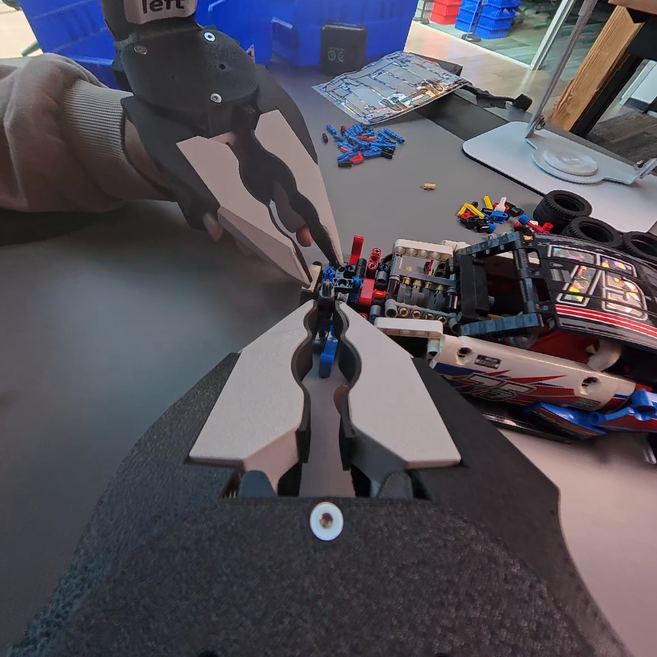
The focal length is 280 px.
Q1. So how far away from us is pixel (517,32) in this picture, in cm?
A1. around 367.4 centimeters

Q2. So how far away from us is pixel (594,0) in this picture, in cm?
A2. around 26.3 centimeters

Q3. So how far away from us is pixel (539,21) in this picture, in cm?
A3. around 393.5 centimeters

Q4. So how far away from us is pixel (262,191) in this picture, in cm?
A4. around 19.4 centimeters

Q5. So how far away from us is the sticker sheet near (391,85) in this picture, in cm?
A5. around 42.8 centimeters

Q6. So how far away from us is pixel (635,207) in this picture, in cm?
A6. around 30.8 centimeters

